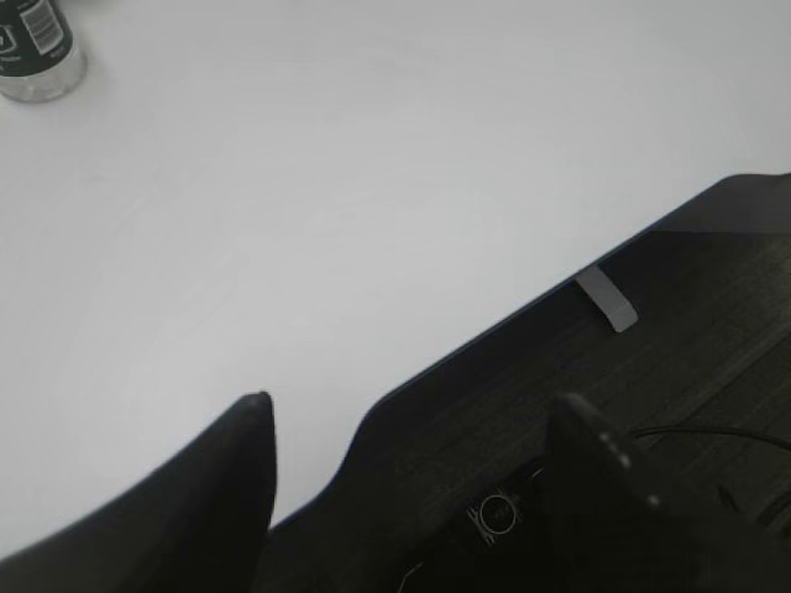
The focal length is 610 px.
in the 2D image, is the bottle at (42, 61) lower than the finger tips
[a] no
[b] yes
a
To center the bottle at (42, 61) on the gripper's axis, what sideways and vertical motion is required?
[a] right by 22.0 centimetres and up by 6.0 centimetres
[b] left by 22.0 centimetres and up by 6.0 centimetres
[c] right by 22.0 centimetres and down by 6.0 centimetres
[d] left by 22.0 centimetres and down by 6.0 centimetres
b
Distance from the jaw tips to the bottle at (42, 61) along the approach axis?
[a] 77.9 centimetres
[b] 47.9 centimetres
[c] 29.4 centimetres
c
